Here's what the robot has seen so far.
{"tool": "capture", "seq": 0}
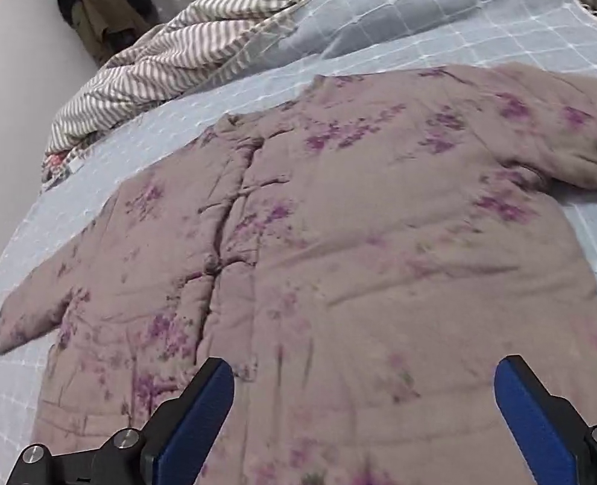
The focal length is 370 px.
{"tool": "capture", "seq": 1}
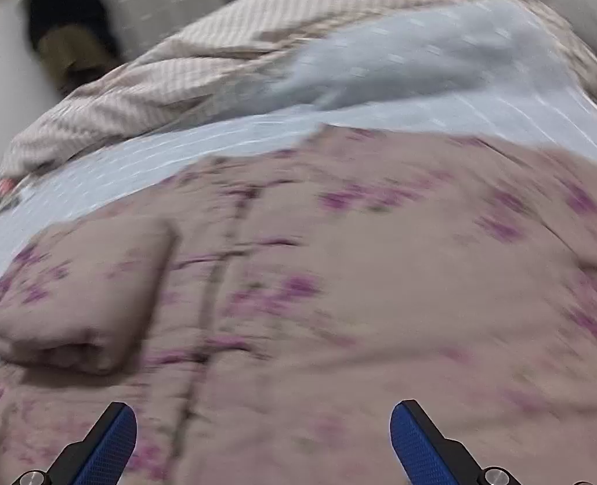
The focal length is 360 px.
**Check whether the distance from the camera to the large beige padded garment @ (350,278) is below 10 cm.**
nope

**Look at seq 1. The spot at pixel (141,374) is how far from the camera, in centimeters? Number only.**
22.6

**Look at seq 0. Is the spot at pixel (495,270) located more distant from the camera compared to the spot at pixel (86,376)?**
nope

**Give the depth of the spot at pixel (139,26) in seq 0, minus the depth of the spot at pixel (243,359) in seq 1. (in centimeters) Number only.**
169.9

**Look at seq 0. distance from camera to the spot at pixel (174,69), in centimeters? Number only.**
81.5

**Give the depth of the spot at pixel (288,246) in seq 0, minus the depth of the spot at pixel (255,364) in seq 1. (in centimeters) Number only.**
9.8

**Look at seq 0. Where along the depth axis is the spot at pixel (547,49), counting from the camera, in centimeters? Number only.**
37.7

